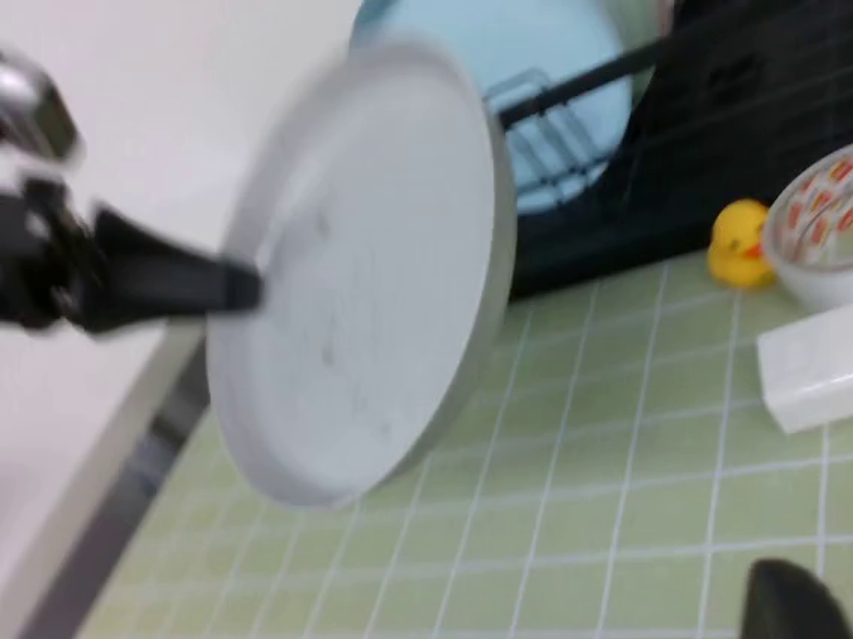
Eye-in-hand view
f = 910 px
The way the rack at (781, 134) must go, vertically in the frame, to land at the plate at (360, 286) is down.
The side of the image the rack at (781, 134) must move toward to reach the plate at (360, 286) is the left.
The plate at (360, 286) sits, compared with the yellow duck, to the left in the photo.
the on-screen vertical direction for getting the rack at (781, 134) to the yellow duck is down
